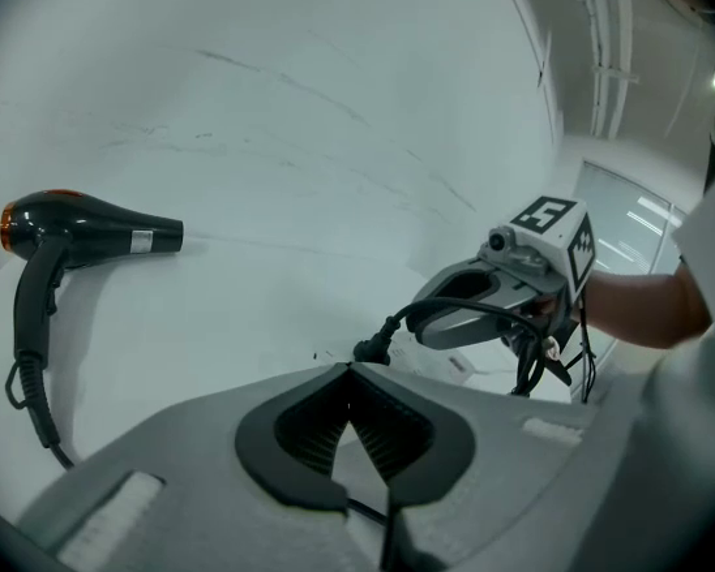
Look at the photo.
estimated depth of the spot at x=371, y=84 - 28 centimetres.
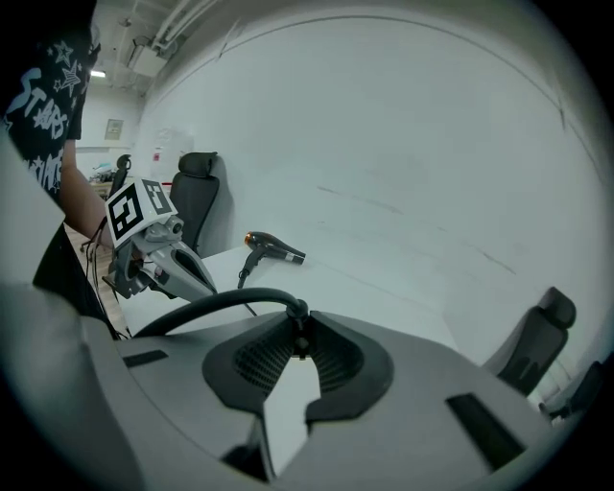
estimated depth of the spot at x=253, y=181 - 67 centimetres.
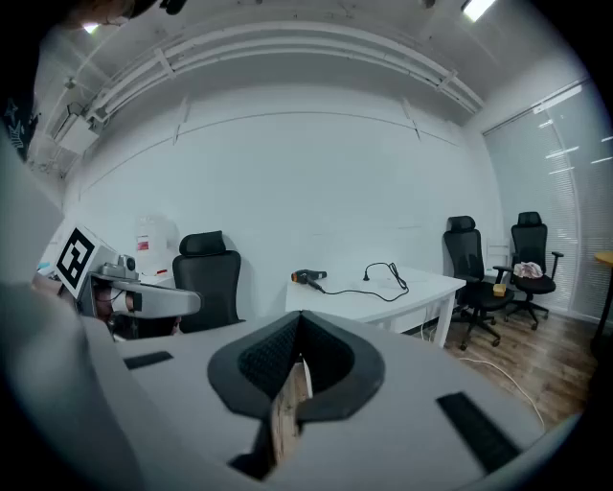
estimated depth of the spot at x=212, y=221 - 97 centimetres.
